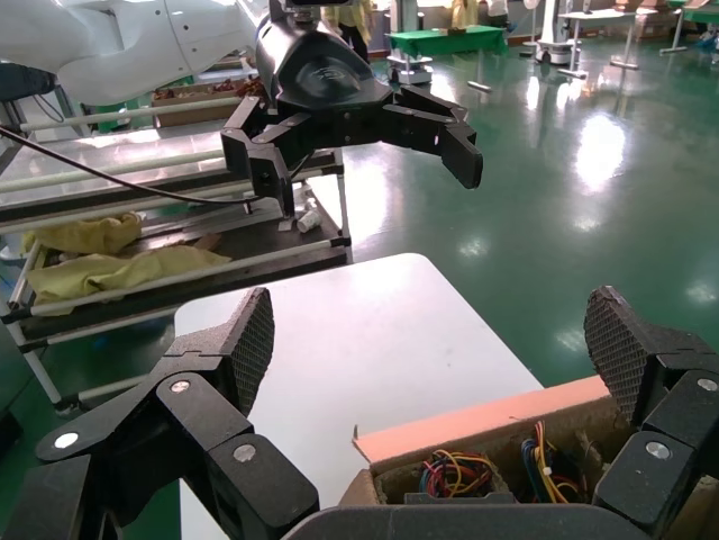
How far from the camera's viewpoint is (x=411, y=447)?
40.1 cm

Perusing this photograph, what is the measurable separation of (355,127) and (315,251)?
1.353 meters

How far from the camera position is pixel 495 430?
1.330 feet

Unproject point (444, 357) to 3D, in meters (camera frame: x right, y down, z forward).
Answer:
(0.146, 0.149, 0.832)

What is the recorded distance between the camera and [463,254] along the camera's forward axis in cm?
236.8

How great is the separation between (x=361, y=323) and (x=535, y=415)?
21.03 inches

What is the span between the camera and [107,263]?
5.155ft

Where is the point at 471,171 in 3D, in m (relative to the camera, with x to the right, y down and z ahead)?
(0.066, -0.058, 0.284)

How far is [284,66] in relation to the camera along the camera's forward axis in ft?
1.007

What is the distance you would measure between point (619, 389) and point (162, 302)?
5.241ft

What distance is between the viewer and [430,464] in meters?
0.376

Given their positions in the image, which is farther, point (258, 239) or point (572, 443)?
point (258, 239)

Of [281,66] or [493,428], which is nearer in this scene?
[281,66]

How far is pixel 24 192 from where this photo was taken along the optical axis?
143.7 centimetres

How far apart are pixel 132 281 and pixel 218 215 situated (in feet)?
1.580

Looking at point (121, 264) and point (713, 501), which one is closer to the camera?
point (713, 501)

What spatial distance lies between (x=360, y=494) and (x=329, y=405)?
1.280 feet

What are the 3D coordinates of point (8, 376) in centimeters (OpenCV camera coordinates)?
(-134.5, 40.9, 196.6)

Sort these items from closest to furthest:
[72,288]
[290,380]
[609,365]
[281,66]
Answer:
[609,365] → [281,66] → [290,380] → [72,288]

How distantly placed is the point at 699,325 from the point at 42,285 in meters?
2.306

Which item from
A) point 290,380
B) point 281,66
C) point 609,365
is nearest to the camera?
point 609,365

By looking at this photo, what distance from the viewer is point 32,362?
1632 mm

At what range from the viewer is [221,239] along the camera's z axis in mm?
1781
